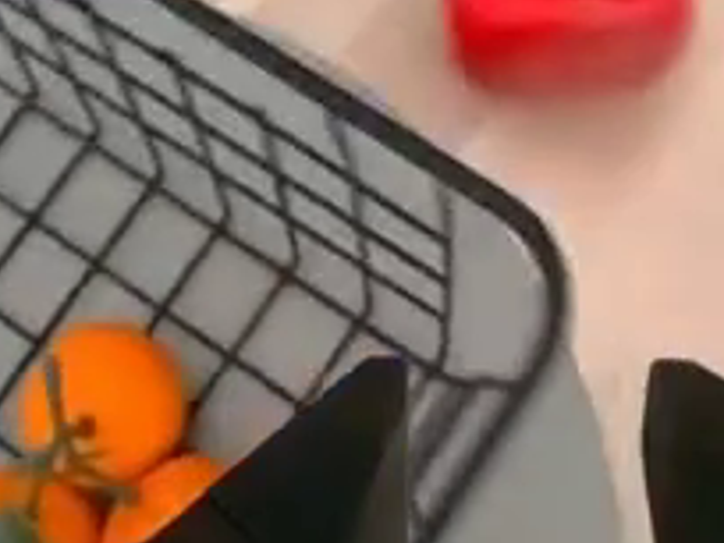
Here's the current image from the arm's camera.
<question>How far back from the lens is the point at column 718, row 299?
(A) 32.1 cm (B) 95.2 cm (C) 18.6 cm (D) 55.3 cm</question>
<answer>(A)</answer>
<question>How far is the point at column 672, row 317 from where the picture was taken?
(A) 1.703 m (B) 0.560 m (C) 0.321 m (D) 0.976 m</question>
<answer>(C)</answer>
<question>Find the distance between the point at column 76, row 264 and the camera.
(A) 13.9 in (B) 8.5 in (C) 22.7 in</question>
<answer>(A)</answer>
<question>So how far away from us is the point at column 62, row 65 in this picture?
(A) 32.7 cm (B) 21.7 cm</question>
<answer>(A)</answer>
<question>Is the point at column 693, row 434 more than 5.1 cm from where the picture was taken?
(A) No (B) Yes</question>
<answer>(B)</answer>
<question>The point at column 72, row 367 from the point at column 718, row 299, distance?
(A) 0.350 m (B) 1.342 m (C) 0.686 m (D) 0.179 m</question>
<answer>(D)</answer>
